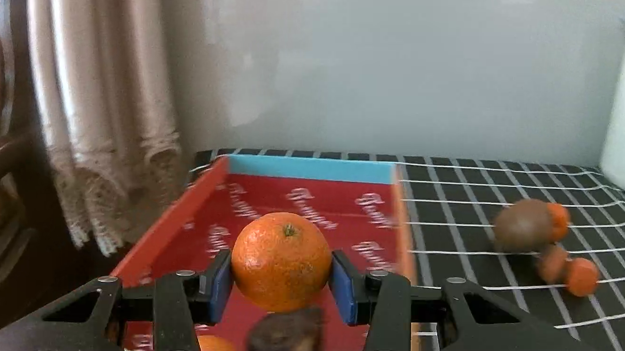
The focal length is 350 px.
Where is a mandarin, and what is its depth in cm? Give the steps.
Pixel: (281, 261)
Opposite edges: (231, 262), (331, 262)
Span in the image = 331 - 231 = 100 px
Actual span ≈ 3.7 cm
Distance from the camera = focal length · actual span / span in the image = 350 · 3.7 / 100 = 12.9 cm
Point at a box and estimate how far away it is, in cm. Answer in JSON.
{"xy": [182, 220], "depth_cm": 27.1}
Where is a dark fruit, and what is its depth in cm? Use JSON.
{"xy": [284, 333], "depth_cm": 18.3}
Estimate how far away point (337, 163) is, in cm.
32.7
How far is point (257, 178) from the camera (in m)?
0.35
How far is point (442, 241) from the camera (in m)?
0.30
